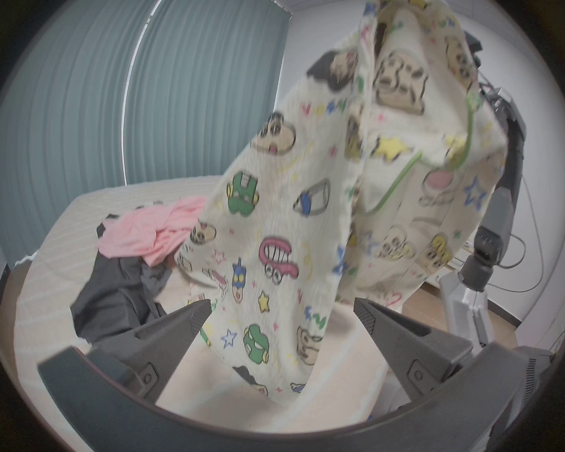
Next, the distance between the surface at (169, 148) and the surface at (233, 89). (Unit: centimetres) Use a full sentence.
The distance of the surface at (169, 148) from the surface at (233, 89) is about 88.0cm.
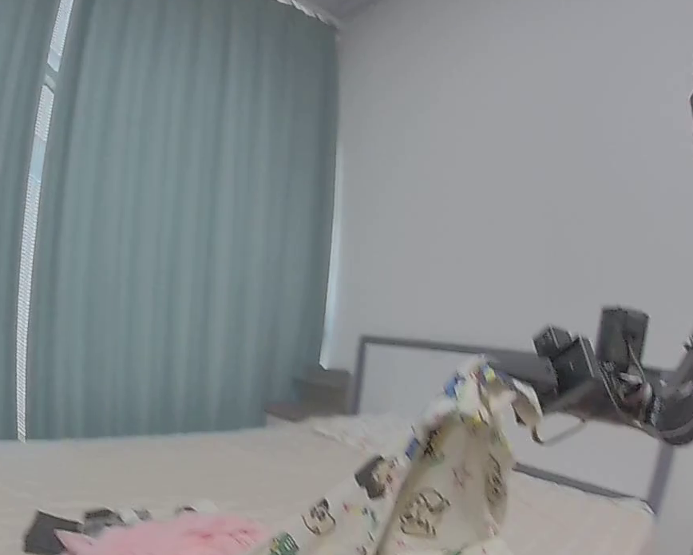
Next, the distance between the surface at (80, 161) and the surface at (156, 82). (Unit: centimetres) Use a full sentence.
The distance of the surface at (80, 161) from the surface at (156, 82) is about 56.0cm.
